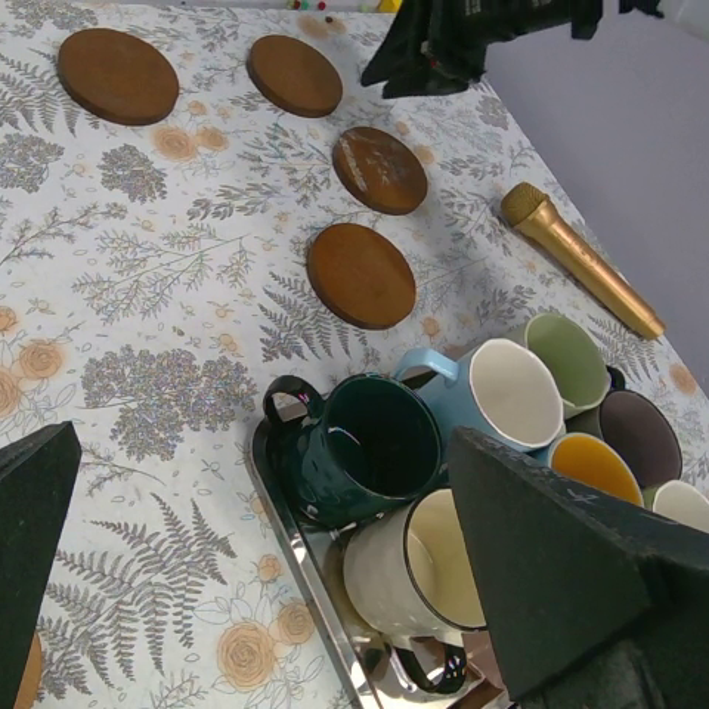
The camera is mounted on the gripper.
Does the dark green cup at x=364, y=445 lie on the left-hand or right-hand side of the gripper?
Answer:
right
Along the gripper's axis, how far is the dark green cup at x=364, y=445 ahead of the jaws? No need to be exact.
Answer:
18 cm
